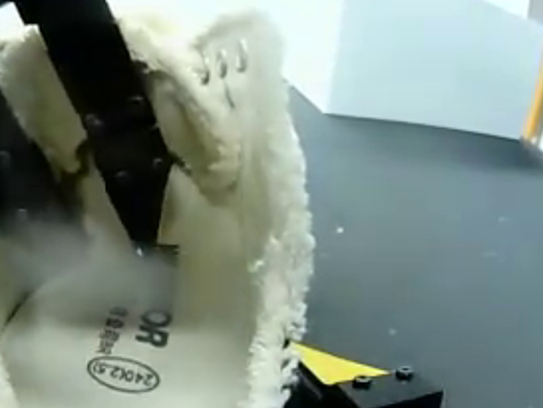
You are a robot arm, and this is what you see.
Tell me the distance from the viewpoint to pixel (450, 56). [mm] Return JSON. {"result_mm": 371}
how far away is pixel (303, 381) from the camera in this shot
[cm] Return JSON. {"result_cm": 9.3}
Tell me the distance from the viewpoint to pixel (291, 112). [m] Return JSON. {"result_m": 0.356}
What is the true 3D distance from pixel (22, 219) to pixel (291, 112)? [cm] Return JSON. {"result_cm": 27.9}
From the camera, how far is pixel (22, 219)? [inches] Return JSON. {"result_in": 4.1}
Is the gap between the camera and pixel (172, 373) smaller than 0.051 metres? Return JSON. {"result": false}
